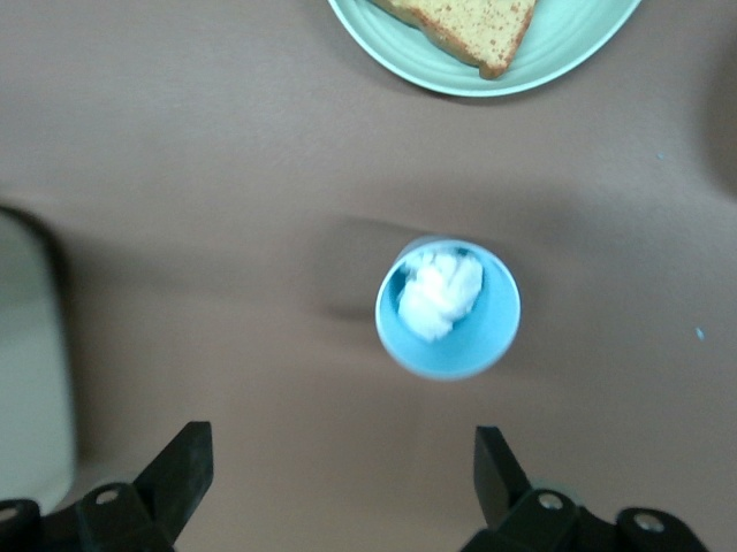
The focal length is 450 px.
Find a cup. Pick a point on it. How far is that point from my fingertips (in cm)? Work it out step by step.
Where the fingertips would meet: pixel (344, 449), depth ~ 16.4 cm
Cup: pixel (481, 336), depth ~ 27.1 cm
Forward = object depth - fingertip depth = 27.1 - 16.4 = 10.7 cm
Right of the fingertips ~ 7.7 cm
Down from the fingertips ~ -2.8 cm
Straight-line distance = sqrt(forward**2 + right**2 + down**2) = sqrt(10.7**2 + 7.7**2 + (-2.8)**2) = 13.5 cm
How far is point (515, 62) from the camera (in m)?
0.270
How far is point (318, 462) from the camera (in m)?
0.364
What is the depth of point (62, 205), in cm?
31.4
